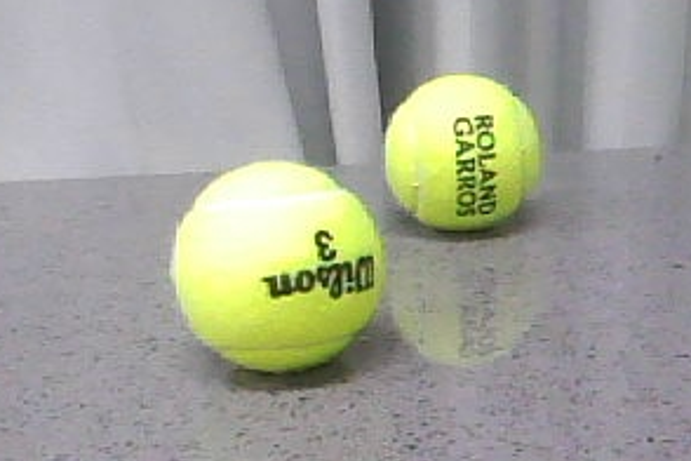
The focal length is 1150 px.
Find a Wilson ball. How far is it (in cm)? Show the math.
Position in the image: (280, 262)
Opposite edges: (172, 266), (384, 266)
Apparent size = 384 - 172 = 212 px
Real size ≈ 6.7 cm
Distance from the camera = focal length * real size / apparent size = 1150 * 6.7 / 212 = 36.3 cm
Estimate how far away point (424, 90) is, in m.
0.496
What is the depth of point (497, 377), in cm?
37.4
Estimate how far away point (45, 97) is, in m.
0.630
